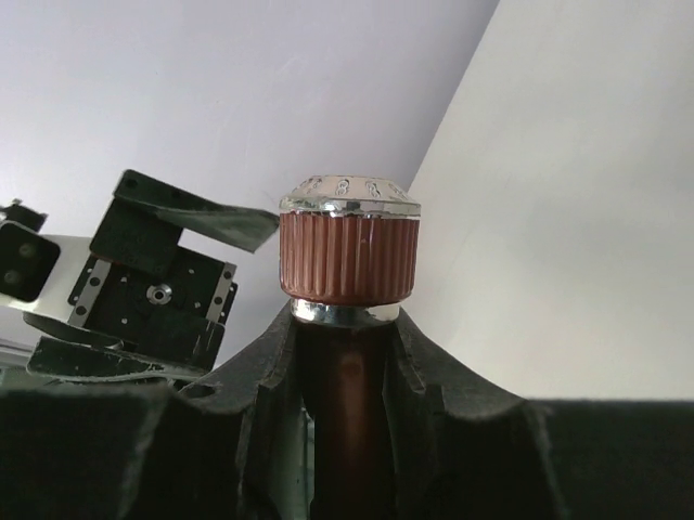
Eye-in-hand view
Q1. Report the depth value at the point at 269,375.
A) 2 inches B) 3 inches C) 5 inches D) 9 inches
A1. B

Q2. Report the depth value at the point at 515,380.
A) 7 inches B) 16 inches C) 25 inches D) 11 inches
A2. B

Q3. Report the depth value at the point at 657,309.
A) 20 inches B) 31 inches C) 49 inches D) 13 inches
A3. D

